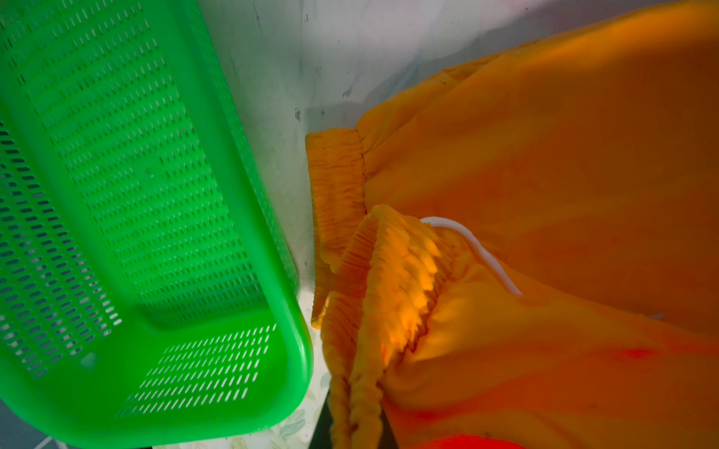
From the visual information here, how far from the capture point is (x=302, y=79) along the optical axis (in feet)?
0.628

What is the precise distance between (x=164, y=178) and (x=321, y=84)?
0.525ft

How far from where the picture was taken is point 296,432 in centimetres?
31.2

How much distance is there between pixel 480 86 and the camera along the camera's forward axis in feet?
0.558

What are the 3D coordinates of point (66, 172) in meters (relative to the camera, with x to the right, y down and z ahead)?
(-0.266, -0.062, 0.236)

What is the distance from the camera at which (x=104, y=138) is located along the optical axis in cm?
22.1

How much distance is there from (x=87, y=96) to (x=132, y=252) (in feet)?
0.431

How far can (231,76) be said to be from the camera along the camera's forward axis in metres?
0.197

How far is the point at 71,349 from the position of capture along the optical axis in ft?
0.749

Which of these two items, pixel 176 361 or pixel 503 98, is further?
pixel 176 361

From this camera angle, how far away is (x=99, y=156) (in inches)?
8.94

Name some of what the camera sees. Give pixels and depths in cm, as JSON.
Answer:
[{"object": "orange shorts", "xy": [544, 194], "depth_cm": 17.9}, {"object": "orange waistband", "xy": [337, 180], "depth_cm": 19.5}]

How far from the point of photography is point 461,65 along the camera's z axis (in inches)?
6.78

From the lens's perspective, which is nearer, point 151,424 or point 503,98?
point 503,98

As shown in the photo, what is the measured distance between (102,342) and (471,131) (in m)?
0.375

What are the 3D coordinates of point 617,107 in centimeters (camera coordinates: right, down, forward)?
(17.1, -8.1, 16.2)

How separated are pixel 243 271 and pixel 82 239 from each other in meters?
0.161

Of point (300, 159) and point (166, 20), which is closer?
point (166, 20)
